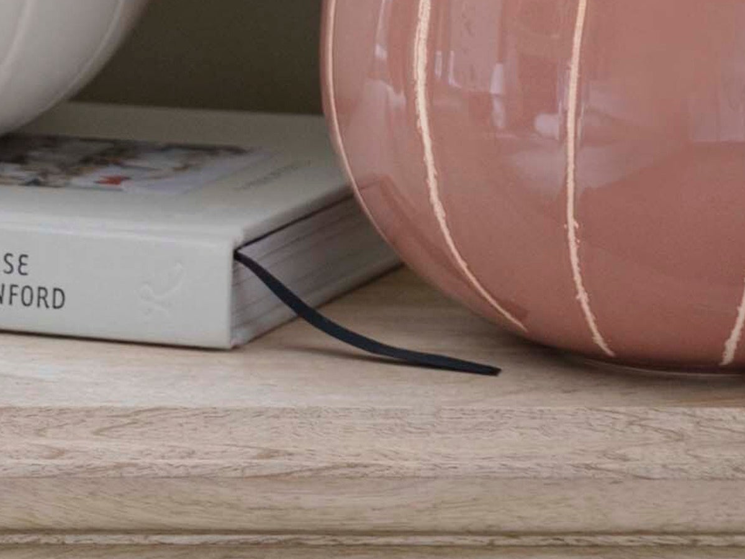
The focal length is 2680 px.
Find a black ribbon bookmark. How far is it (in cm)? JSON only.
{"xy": [361, 338], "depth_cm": 69.5}
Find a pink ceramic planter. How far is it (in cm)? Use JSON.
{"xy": [713, 13], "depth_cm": 62.5}
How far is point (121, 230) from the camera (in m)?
0.708
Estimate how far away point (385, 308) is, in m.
0.736
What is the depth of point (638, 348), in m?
0.659
